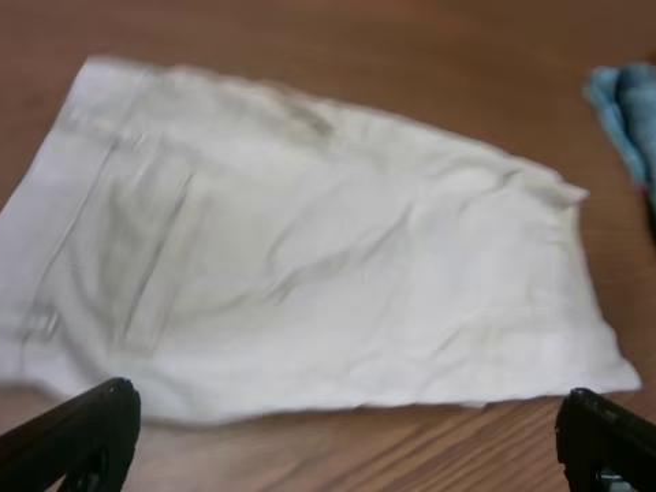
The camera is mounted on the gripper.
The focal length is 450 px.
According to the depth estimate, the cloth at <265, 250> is 324 mm from the camera.
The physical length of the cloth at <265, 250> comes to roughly 552 mm.
